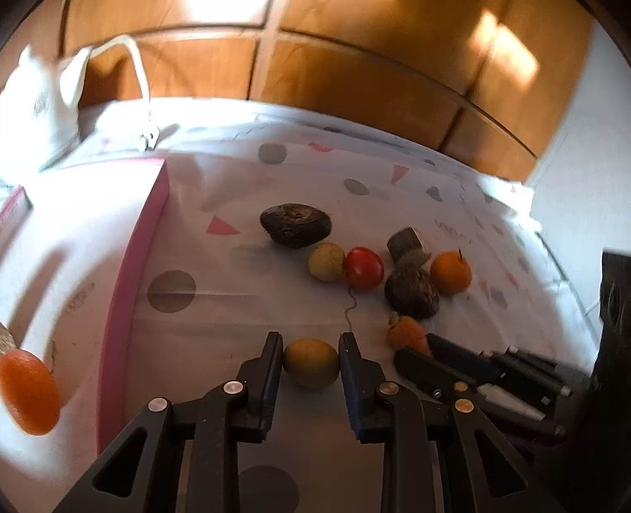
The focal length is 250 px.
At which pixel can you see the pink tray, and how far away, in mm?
[132, 256], 110 mm

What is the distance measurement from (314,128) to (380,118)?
138mm

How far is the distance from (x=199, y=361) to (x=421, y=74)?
504 mm

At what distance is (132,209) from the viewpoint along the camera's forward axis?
0.516 feet

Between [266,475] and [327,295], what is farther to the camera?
[327,295]

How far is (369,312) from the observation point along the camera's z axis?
0.162m

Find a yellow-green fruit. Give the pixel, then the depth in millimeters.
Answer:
(311, 361), 104 millimeters

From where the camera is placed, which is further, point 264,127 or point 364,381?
point 264,127

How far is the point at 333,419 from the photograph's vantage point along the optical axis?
0.108 metres

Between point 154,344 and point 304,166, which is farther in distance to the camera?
point 304,166

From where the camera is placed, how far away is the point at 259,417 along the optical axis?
0.213ft

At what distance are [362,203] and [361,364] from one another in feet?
0.636

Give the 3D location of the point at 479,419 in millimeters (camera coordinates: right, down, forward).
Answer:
(52, 49, 54)

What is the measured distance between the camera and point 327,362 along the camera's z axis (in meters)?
0.105

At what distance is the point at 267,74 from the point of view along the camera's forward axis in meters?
0.314

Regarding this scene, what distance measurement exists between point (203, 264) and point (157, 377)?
3.01 inches

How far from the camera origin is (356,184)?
277mm

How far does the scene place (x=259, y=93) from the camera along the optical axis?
33.7 centimetres

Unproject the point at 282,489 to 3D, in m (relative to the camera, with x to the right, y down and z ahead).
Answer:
(-0.014, 0.103, 0.075)
